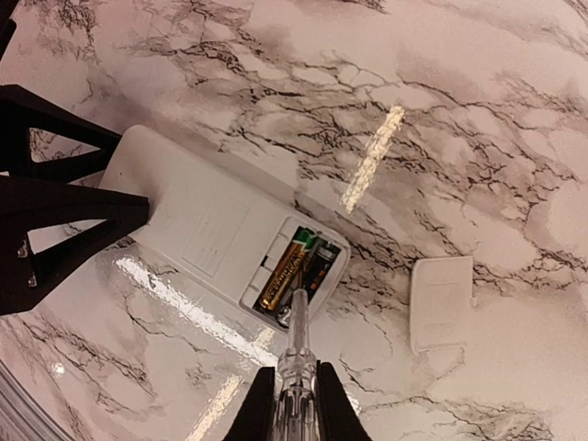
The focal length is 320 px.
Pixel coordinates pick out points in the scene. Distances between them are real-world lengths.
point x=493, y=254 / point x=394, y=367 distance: 8 centimetres
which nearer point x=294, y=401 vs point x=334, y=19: Point x=294, y=401
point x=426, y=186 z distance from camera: 15 centimetres
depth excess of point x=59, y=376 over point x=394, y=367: 3 centimetres
